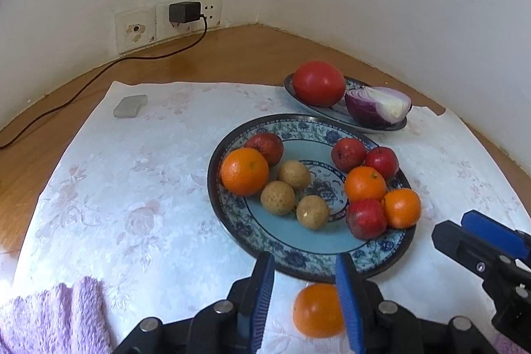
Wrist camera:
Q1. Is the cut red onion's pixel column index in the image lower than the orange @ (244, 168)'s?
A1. no

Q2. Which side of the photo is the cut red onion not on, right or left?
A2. left

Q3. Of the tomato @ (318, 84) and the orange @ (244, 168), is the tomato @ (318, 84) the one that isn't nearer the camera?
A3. yes

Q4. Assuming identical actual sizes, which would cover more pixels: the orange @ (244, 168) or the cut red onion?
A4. the orange

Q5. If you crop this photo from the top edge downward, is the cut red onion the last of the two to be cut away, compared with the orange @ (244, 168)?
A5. no

